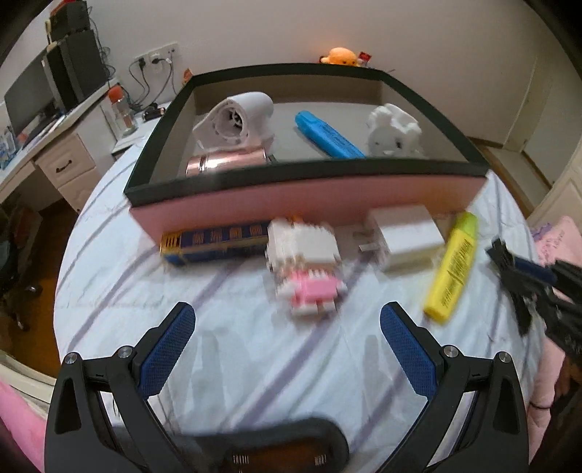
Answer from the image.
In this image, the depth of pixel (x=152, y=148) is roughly 14.1 cm.
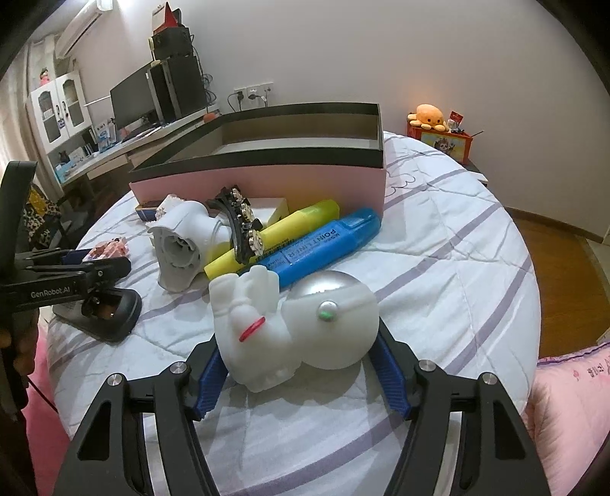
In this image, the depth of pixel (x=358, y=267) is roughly 14.4 cm.
